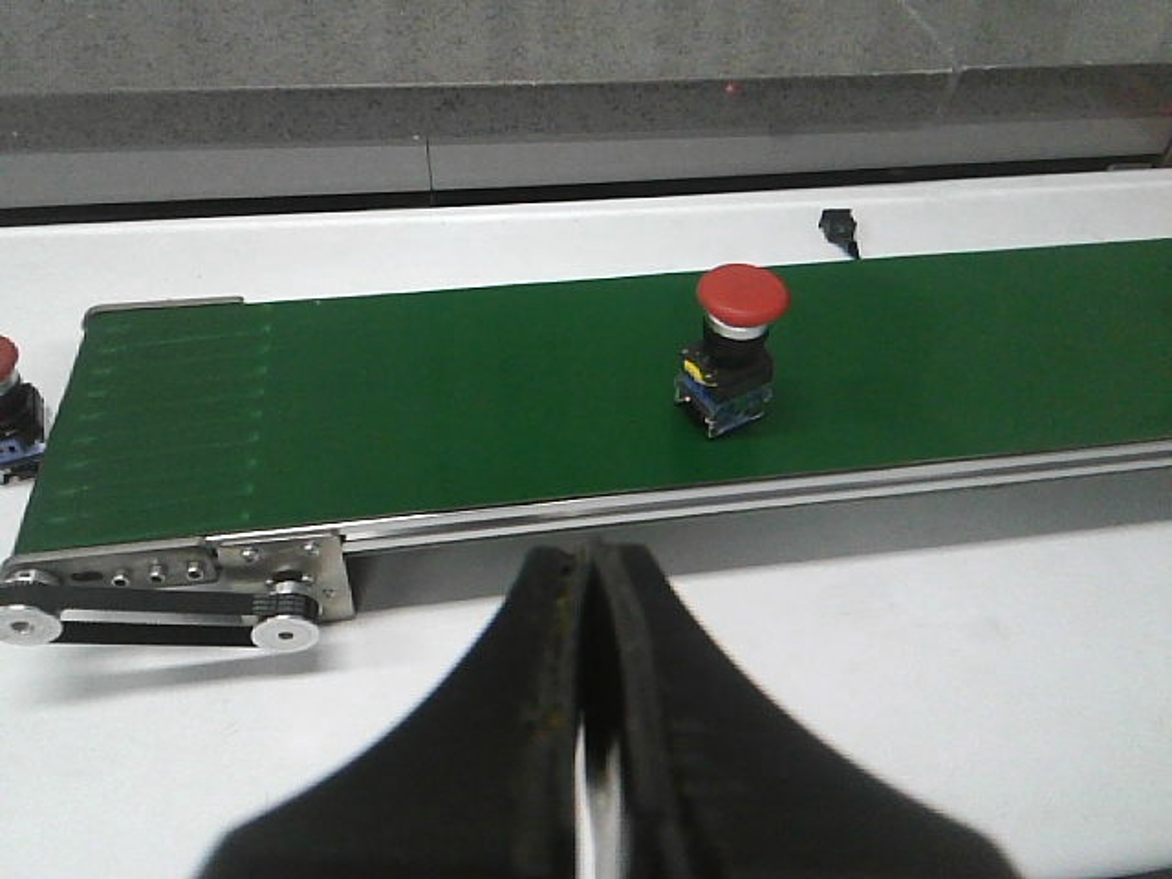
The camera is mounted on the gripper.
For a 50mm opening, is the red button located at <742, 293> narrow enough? Yes.
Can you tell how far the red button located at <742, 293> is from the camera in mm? 372
